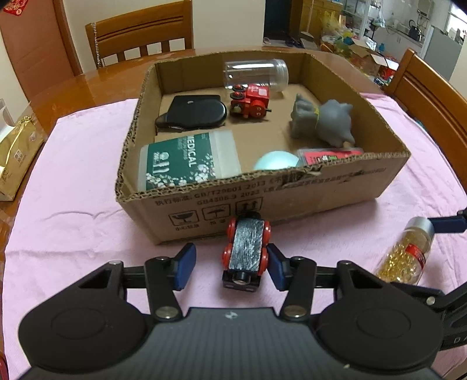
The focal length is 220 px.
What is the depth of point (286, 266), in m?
0.11
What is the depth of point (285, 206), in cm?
17.2
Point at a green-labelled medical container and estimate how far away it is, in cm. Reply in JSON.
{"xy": [184, 162], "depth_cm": 16.8}
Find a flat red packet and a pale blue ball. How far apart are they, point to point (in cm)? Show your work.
Flat red packet: at (328, 153), depth ≈ 21.6 cm
Pale blue ball: at (276, 161), depth ≈ 19.3 cm
Gap across the image ≈ 6.6 cm
Depth gap = 21.6 − 19.3 = 2.3 cm
Straight-line distance = √(gap across the image² + depth gap²) = √(6.6² + 2.3²) = 7.0 cm
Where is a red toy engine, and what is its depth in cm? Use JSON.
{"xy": [251, 101], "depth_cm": 25.3}
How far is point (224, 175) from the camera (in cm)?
16.1
